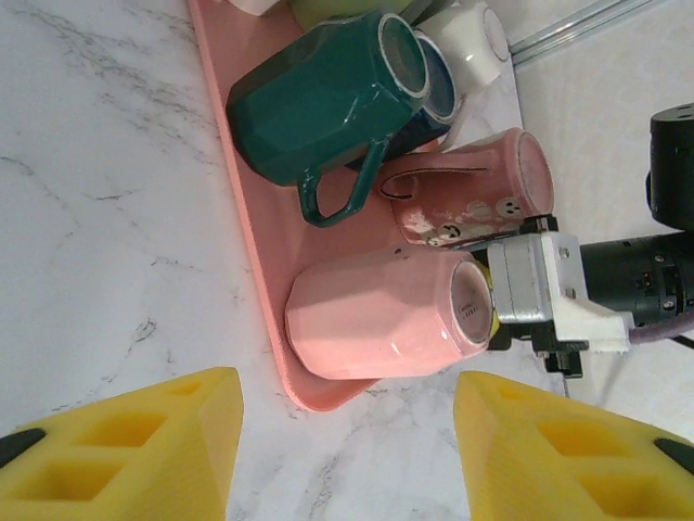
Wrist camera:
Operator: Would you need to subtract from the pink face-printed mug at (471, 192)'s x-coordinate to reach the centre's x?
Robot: yes
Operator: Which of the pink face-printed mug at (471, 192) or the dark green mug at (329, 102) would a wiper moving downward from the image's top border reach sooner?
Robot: the dark green mug
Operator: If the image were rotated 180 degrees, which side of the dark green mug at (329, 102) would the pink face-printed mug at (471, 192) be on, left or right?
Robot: left
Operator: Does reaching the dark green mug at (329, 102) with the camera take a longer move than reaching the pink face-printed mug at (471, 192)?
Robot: no
